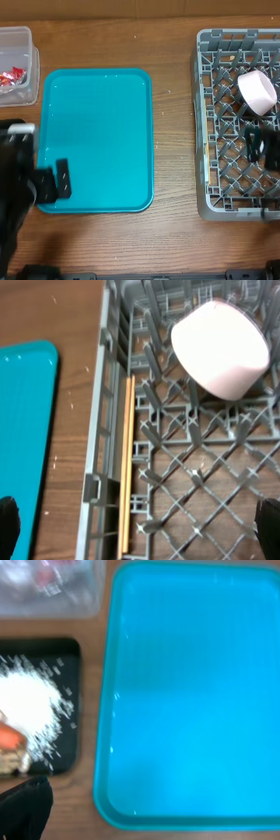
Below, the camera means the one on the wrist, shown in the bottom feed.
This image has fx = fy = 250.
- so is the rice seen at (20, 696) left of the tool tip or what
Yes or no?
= yes
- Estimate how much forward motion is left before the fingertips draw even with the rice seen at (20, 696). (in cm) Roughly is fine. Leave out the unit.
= 25
